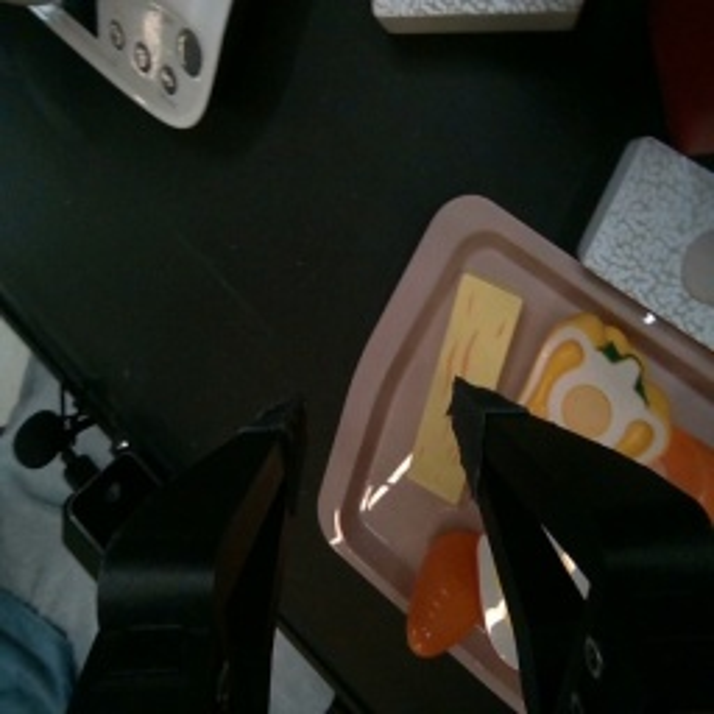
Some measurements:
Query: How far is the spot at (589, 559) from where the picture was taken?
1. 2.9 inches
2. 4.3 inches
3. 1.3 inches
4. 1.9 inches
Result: 1
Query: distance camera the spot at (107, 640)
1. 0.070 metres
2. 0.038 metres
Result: 1
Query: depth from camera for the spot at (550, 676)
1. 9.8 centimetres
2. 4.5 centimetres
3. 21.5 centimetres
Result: 1
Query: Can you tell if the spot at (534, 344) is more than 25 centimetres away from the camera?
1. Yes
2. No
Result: 2
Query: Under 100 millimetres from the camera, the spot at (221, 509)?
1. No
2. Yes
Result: 2
